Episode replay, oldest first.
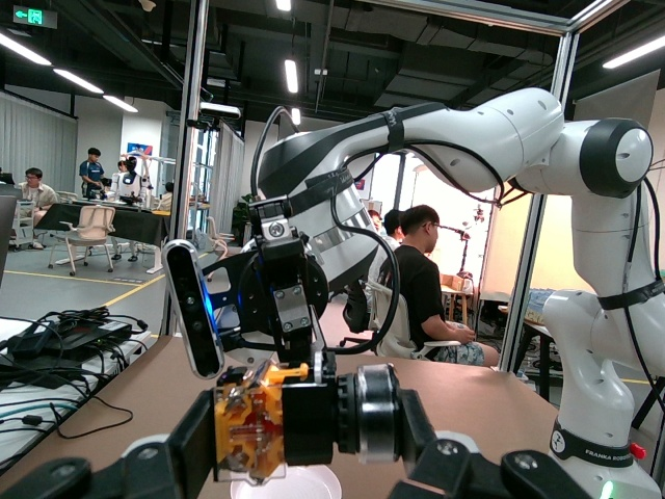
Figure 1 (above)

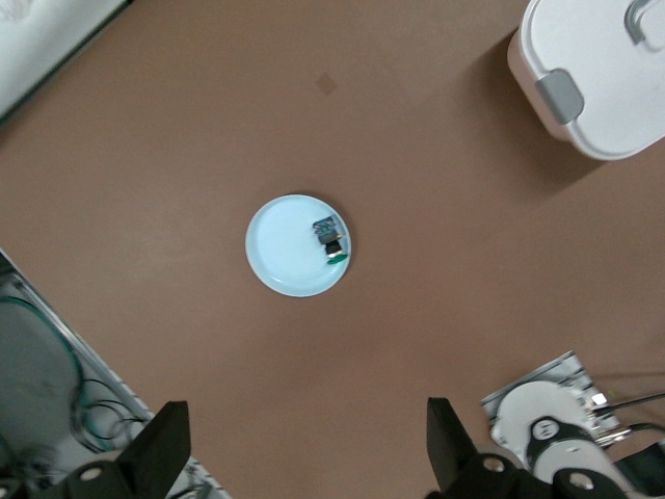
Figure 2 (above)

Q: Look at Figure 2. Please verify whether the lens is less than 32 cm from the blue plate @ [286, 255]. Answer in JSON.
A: {"answer": false}
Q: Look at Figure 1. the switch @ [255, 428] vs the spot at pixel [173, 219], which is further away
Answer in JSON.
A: {"answer": "spot at pixel [173, 219]"}
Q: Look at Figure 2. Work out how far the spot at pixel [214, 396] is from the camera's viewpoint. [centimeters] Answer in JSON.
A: {"answer_cm": 82.0}
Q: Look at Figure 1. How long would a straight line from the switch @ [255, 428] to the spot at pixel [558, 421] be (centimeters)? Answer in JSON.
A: {"answer_cm": 83.4}
